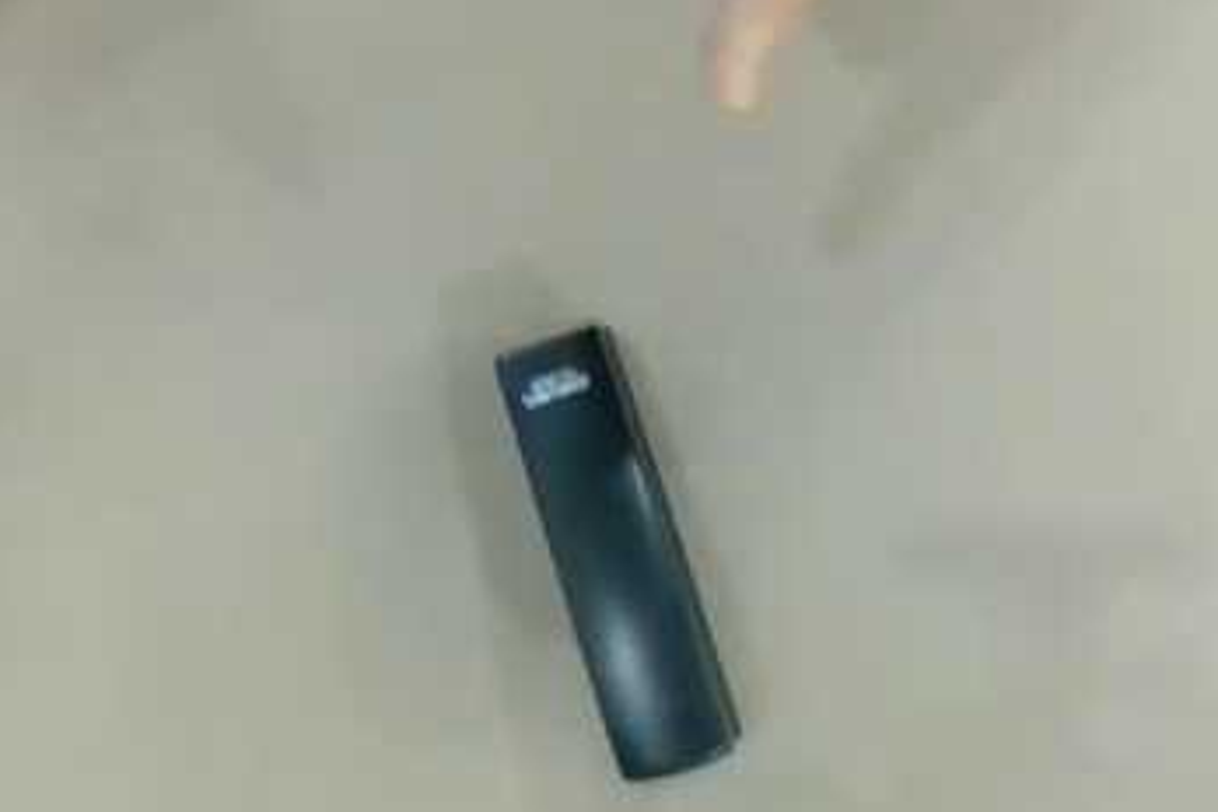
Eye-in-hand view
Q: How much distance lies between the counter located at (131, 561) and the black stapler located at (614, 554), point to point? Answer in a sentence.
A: That's roughly 0.152 metres.
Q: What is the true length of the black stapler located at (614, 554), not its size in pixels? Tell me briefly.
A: Best guess, 0.108 metres.
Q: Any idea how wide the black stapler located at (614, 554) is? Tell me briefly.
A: roughly 0.031 metres
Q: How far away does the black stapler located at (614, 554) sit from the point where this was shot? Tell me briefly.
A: Maybe 0.299 metres.
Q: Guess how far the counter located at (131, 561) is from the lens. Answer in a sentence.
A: Its depth is about 0.362 metres.
